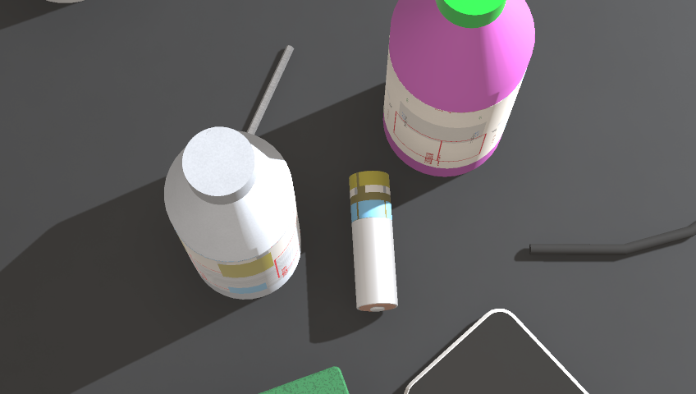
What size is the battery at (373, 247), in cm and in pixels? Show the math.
Physical span ≈ 7.2 cm
Opposite edges: (369, 170), (377, 311)
Span in pixels = √((377 − 369)² + (311 − 170)²) = 141 px
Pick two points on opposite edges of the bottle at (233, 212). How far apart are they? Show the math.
Physical span ≈ 5.5 cm
Opposite edges: (172, 223), (295, 202)
Span in pixels = √((295 − 172)² + (223 − 202)²) = 125 px
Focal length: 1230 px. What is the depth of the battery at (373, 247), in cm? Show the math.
Depth = focal length × physical span / span in pixels = 1230 × 7.2 / 141 = 62.8 cm
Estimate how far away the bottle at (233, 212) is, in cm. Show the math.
Depth = focal length × physical span / span in pixels = 1230 × 5.5 / 125 = 54.1 cm
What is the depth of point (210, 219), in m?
0.524
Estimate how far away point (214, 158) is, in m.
0.504
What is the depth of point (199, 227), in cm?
53.0
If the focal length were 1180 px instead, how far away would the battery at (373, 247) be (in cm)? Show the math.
Depth = focal length × physical span / span in pixels = 1180 × 7.2 / 141 = 60.3 cm
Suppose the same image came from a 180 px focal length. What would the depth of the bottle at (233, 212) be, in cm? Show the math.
Depth = focal length × physical span / span in pixels = 180 × 5.5 / 125 = 7.9 cm
